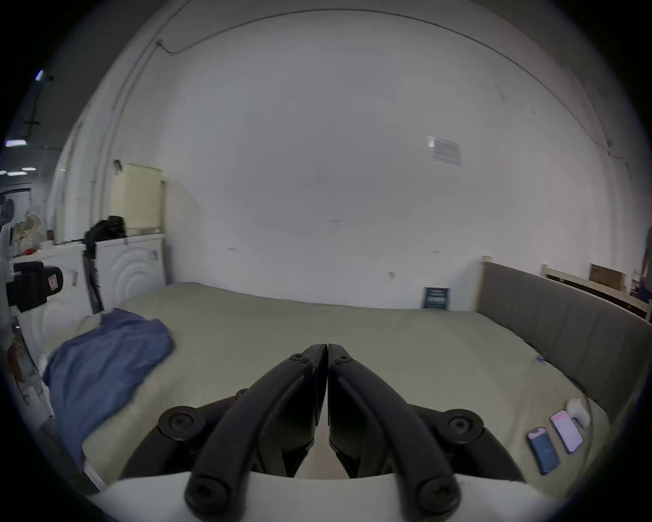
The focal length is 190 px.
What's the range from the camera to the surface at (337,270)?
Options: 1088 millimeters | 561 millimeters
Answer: 1088 millimeters
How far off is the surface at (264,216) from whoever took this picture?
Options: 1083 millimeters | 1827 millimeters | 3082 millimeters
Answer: 1083 millimeters
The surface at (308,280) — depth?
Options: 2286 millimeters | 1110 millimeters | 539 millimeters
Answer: 1110 millimeters
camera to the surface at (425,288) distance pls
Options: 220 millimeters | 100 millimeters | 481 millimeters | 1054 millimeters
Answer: 1054 millimeters
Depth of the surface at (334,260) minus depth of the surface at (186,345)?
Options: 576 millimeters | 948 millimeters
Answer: 576 millimeters
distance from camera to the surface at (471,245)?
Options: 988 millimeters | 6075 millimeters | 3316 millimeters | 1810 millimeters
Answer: 988 millimeters
